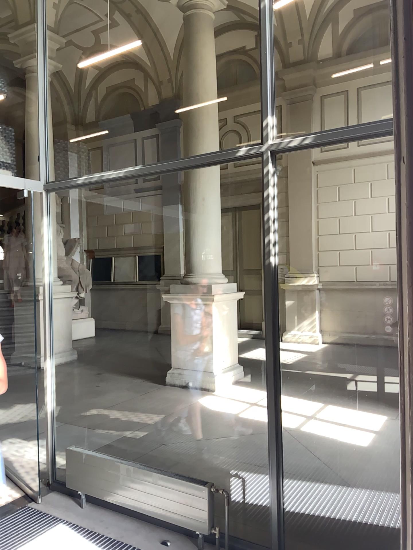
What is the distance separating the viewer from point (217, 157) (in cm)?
274

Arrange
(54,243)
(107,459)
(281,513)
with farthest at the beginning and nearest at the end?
1. (54,243)
2. (107,459)
3. (281,513)

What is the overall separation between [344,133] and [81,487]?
2906mm

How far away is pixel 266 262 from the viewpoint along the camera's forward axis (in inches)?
98.3

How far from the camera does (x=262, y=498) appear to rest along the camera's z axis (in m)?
3.28

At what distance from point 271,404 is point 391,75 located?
5.76 ft

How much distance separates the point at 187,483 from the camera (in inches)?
109

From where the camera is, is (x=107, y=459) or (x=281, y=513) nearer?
(x=281, y=513)

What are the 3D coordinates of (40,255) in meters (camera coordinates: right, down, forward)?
(-1.29, -0.10, 3.60)

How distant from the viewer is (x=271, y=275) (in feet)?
8.23

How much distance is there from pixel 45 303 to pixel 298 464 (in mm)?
2412

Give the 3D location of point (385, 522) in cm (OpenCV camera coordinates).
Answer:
(115, 163, 295)

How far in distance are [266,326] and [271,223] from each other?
562 millimetres

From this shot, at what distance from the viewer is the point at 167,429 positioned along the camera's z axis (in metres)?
4.71

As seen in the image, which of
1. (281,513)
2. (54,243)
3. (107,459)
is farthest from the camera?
(54,243)

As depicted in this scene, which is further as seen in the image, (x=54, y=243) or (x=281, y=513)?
(x=54, y=243)

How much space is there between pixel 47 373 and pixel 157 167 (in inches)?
72.0

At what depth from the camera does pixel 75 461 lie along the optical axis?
10.7ft

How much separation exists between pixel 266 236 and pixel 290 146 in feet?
1.71

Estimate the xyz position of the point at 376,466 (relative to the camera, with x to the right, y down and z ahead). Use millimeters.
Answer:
(1371, 1585, 3686)

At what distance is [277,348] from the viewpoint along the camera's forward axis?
2543mm

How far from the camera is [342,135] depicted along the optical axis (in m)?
2.36
